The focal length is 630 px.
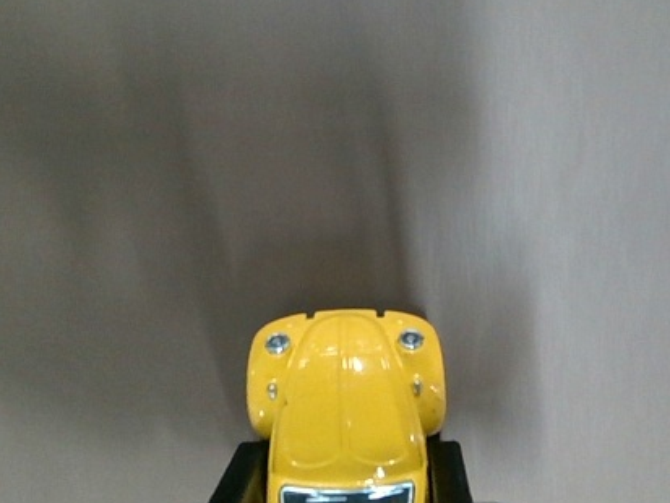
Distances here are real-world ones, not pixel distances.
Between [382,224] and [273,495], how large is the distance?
0.066 metres

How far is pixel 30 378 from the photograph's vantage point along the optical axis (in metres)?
0.167

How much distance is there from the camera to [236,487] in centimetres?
13.8

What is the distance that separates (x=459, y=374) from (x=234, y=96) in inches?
3.47

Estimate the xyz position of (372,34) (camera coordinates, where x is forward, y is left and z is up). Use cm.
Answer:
(14.4, -0.9, 5.0)

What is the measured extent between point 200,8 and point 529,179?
0.284ft

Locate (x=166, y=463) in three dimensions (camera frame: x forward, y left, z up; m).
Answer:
(0.170, 0.044, -0.056)

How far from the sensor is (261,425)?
0.493 ft

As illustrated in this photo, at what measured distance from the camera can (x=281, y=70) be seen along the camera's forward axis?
5.80 inches

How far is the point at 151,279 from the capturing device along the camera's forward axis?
0.525 feet

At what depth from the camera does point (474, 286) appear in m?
0.154

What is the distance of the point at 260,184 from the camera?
0.154m

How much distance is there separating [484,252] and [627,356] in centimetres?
4.7

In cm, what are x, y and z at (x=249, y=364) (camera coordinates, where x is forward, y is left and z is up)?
(15.3, 2.0, -2.7)

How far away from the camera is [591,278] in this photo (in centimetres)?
15.2

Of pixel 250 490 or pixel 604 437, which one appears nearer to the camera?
pixel 250 490

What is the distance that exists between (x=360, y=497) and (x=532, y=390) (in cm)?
5.5

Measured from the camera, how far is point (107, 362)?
0.165 m

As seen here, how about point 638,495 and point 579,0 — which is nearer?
point 579,0

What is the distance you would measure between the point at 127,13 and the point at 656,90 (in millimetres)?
125
